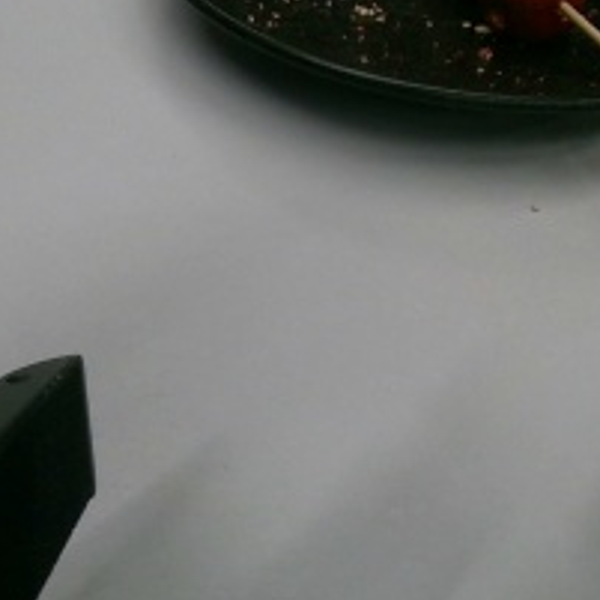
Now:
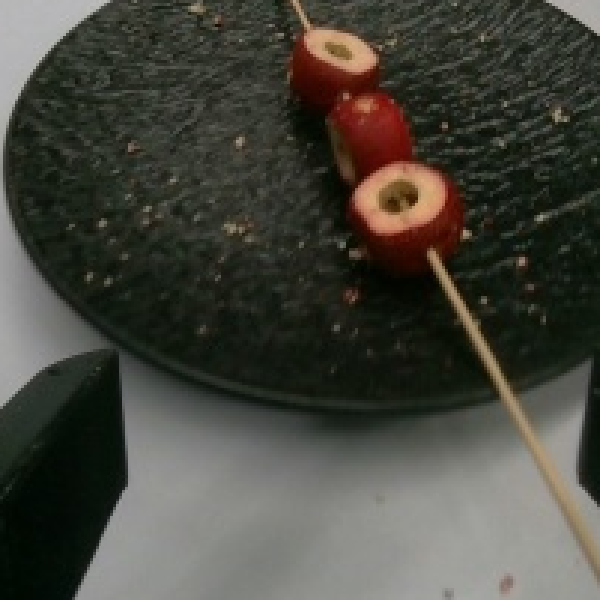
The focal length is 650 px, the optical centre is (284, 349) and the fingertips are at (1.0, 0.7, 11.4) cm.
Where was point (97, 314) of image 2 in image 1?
[266, 38]
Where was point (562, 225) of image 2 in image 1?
out of view
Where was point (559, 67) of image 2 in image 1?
out of view
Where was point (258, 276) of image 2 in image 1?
[396, 39]
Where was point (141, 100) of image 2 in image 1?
out of view
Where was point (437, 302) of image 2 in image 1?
[566, 60]
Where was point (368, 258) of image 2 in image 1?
[498, 27]
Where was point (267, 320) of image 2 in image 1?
[416, 63]
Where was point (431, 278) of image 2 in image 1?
[565, 33]
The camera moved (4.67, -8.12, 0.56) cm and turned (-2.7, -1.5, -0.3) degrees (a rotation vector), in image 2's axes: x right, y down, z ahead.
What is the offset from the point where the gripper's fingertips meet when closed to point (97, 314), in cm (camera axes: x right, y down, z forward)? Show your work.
Same point in image 1: (266, 38)
Lens distortion: small
Without the rotation = (266, 38) rotated by (2.7, 1.5, 0.3) degrees = (285, 0)
Disparity in y = 0 - 314 = -314 px
Pixels from centre = 0 - 349 = -349 px
Depth = (focal length * move down - pixels from centre * move ahead) / disparity = (650 * (-8.12) - (-349) * 0.56) / (-314) = (-5278 - (-195.44)) / (-314) = -5082.56 / (-314) = 16.2 cm
Right of the camera = (x - centre x) * depth / focal length = (97 - 284) * 16.2 / 650 = -4.7 cm
Down from the camera = (y - centre y) * depth / focal length = (314 - 349) * 16.2 / 650 = -0.9 cm
From the fingertips = (right, down, depth) - fingertips = (-4.7, -0.9, 16.2) - (1.0, 0.7, 11.4) = (-5.7, -1.6, 4.8) cm
Between the fingers? no
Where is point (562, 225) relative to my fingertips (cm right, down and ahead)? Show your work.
Same point in image 1: out of view, so can't triangulate
Estimated depth ~ 19.3 cm
Right of the camera = (x - centre x) * depth / focal length = (562 - 284) * 19.3 / 650 = 8.3 cm
Down from the camera = (y - centre y) * depth / focal length = (225 - 349) * 19.3 / 650 = -3.7 cm
From the fingertips = (right, down, depth) - fingertips = (8.3, -3.7, 19.3) - (1.0, 0.7, 11.4) = (7.3, -4.4, 7.9) cm
Between the fingers? no
